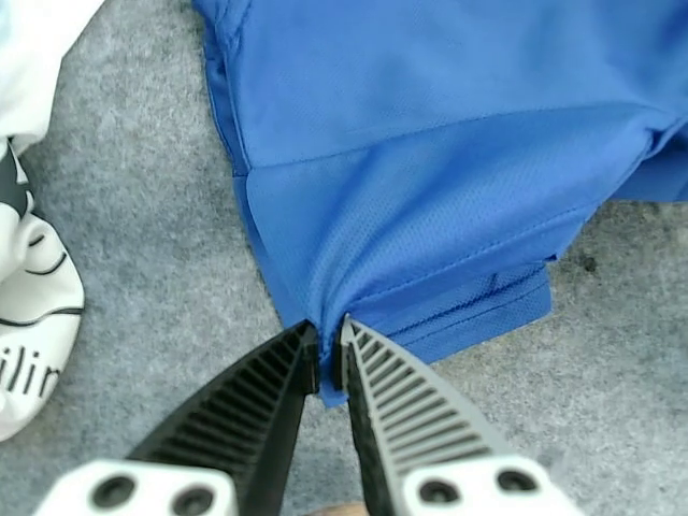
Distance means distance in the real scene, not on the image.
Q: Checking: how far is the point at <567, 374> from the point at <667, 125>?
A: 107 mm
Q: Is the point at <428, 403> set back farther from the camera than the point at <628, 206>?
A: No
Q: Determine the distance from the point at <111, 226> to the point at <167, 67>.
A: 71 mm
Q: How far from the camera would you say the point at <111, 226> is?
A: 208 mm
